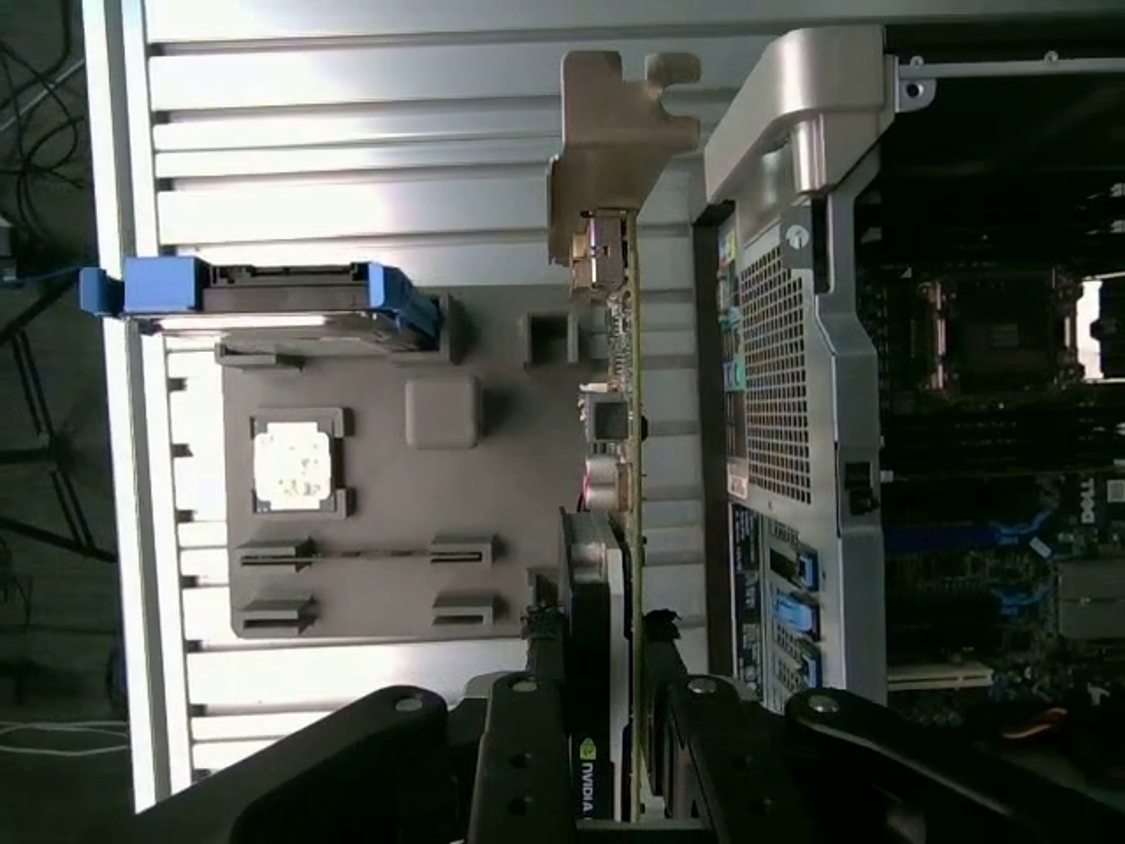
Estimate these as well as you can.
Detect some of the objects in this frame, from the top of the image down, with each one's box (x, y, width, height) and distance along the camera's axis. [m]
1. silver computer case: [705, 26, 188, 683]; 0.262 m
2. computer motherboard: [856, 174, 269, 550]; 0.400 m

